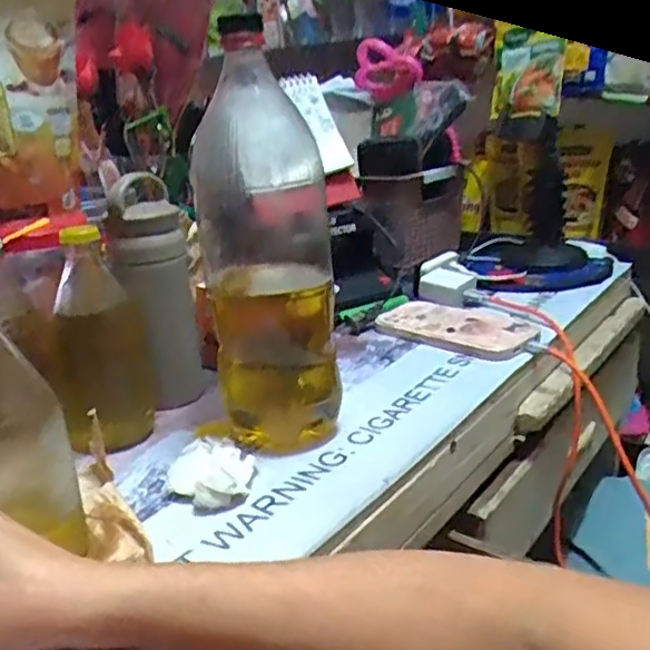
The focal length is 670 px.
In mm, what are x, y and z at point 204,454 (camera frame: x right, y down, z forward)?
(-87, 93, 484)

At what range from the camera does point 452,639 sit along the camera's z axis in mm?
307

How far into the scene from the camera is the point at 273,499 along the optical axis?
18.02 inches

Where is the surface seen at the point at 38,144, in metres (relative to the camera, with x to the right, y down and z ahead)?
(-0.241, -0.152, 0.566)

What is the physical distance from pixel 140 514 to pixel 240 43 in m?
0.33

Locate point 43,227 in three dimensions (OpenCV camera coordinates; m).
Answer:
(-0.240, -0.083, 0.575)

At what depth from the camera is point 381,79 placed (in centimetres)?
104.7

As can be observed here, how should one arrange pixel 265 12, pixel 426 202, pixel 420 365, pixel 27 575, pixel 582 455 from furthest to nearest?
pixel 265 12 → pixel 426 202 → pixel 582 455 → pixel 420 365 → pixel 27 575

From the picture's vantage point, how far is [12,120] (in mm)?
547

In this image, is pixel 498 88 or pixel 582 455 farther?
pixel 498 88

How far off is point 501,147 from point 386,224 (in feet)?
0.85

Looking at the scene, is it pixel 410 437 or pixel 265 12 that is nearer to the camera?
pixel 410 437

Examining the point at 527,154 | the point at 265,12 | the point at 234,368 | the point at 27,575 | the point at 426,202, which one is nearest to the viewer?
the point at 27,575

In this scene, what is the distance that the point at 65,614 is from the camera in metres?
0.29

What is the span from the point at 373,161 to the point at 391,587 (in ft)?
2.26

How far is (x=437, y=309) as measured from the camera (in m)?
0.77

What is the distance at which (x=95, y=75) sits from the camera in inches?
29.61

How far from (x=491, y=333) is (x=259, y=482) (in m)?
0.31

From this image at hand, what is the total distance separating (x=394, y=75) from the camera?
1025mm

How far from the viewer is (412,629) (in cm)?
30.9

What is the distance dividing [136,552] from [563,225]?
77.0 centimetres

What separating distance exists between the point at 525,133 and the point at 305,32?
0.45 metres
